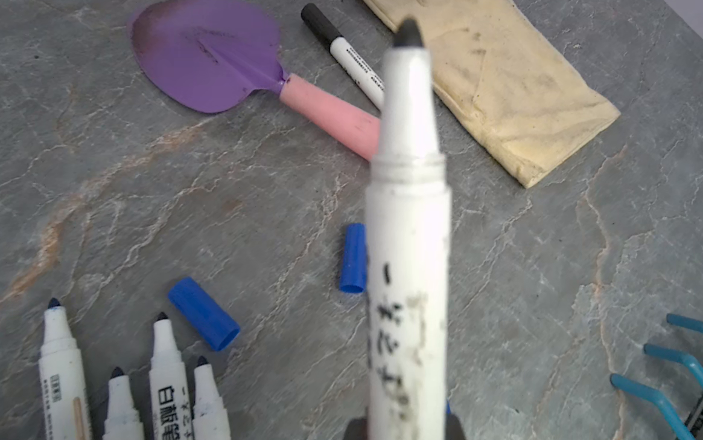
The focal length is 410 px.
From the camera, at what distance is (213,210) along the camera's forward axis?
0.749ft

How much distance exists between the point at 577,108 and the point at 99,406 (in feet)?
1.146

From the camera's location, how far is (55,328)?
185mm

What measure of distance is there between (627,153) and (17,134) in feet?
1.323

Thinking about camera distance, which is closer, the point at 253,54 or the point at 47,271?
the point at 47,271

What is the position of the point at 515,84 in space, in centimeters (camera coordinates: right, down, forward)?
(13.0, -9.9, 30.6)

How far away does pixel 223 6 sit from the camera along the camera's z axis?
254 mm

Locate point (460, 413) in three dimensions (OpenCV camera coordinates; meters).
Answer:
(0.057, 0.092, 0.207)

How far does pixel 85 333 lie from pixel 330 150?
0.150 metres

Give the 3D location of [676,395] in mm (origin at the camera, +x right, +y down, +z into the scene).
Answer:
(199, 100, 231)

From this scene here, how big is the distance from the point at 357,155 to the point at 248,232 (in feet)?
0.245

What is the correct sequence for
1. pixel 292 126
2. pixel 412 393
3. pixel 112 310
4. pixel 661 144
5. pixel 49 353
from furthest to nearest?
1. pixel 661 144
2. pixel 292 126
3. pixel 112 310
4. pixel 49 353
5. pixel 412 393

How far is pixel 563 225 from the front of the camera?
0.877ft

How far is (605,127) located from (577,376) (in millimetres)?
190

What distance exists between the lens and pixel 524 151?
0.273 metres

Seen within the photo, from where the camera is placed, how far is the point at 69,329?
18.9 centimetres

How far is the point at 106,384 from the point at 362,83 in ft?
0.679

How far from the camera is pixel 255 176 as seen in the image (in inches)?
9.47

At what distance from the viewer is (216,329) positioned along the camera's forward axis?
0.638 ft

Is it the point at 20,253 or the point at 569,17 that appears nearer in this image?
the point at 20,253

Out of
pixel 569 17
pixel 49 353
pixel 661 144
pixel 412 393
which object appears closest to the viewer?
pixel 412 393

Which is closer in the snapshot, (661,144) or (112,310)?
(112,310)

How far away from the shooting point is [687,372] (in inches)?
9.40
